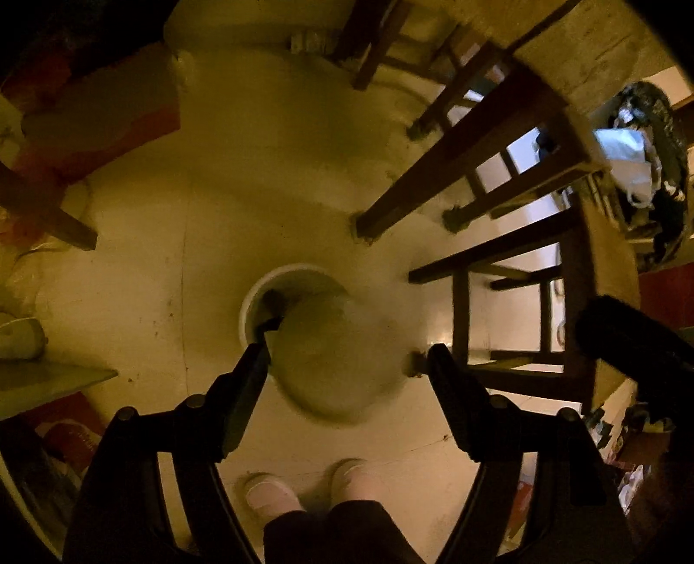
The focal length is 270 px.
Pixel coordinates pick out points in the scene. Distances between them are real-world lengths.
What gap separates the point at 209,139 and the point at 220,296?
39.1 centimetres

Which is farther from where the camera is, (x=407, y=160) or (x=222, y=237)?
(x=407, y=160)

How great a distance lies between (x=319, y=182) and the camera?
592 mm

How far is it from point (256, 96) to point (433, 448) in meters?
1.076

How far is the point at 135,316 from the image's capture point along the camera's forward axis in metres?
0.423

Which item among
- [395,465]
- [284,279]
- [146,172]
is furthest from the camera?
[395,465]

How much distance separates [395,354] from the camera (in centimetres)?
57.4

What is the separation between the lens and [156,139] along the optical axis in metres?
0.481

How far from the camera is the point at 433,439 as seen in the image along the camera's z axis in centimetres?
58.9

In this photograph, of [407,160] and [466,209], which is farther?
[407,160]

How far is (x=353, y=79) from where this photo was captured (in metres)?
0.692

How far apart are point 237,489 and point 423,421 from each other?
0.484m

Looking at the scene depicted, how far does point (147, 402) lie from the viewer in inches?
15.85

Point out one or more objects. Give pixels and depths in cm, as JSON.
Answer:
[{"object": "bin", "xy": [256, 300], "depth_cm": 38.2}]

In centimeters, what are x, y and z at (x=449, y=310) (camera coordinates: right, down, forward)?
(26.0, 7.7, 64.8)

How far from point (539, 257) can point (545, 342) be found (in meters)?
0.471

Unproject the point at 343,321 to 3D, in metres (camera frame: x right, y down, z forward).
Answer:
(-0.007, 0.074, 0.473)

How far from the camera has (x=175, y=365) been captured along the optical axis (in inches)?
17.27
